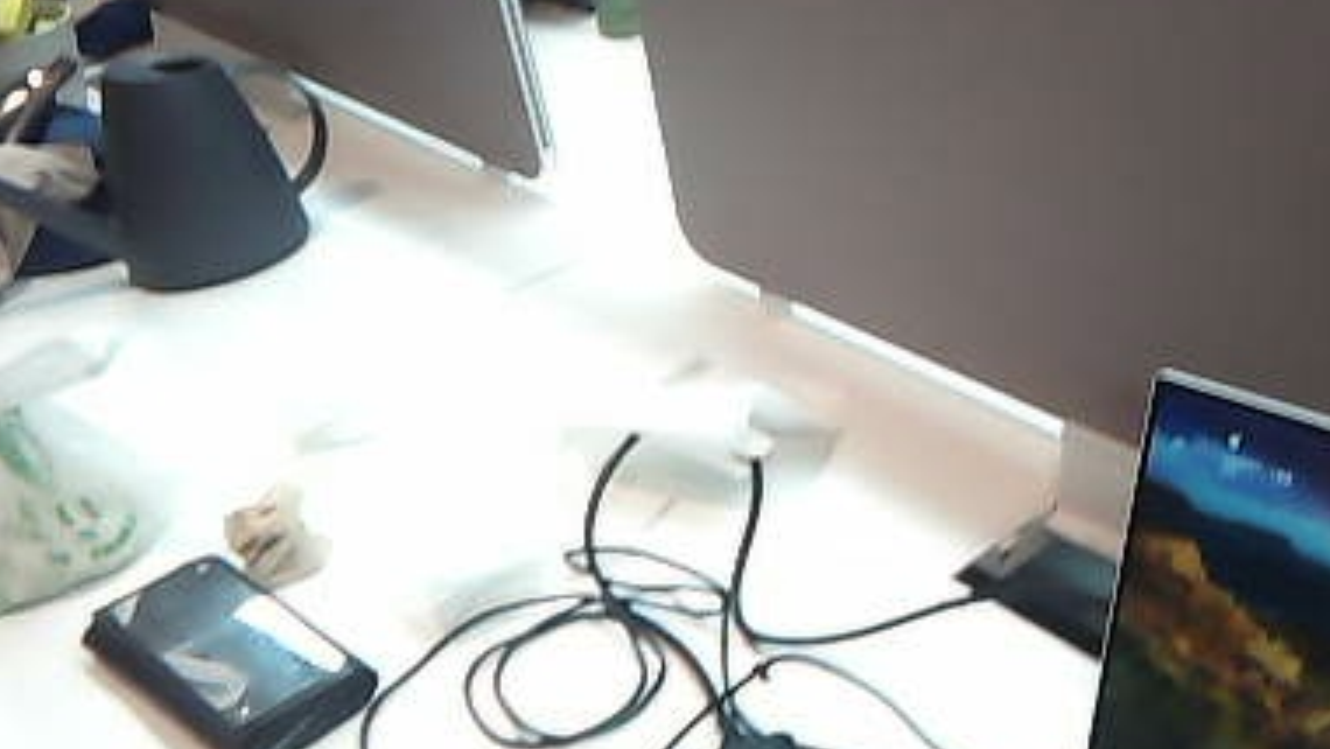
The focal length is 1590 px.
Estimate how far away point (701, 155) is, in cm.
115.2
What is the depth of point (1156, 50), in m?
0.783
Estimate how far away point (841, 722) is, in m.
0.793
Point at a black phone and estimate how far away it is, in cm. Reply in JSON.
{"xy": [201, 638], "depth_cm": 88.0}
